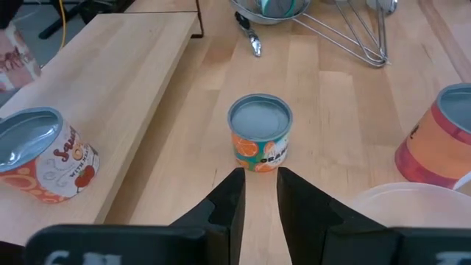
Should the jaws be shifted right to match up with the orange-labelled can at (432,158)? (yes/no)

Yes

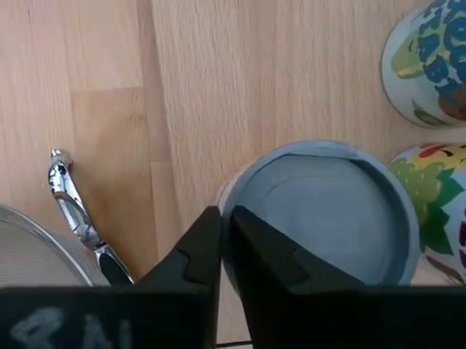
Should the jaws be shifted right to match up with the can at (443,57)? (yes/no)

Yes

